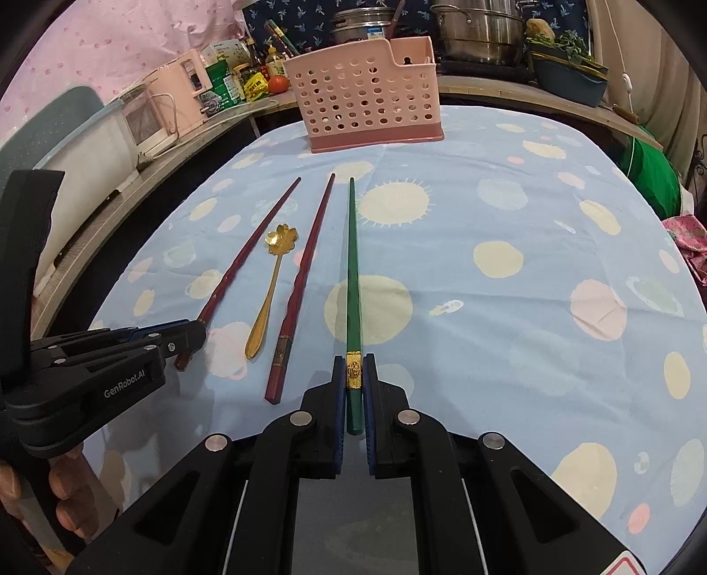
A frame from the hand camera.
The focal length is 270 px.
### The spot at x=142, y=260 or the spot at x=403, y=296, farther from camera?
spot at x=142, y=260

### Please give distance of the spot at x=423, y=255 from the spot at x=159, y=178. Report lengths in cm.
44.8

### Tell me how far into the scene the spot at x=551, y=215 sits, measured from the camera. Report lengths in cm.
17.6

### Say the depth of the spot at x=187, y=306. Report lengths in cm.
20.1

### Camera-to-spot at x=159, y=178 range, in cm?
34.4

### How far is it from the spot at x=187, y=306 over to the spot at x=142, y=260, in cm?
17.3

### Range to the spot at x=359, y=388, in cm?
11.3

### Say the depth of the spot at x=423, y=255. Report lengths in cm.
17.9

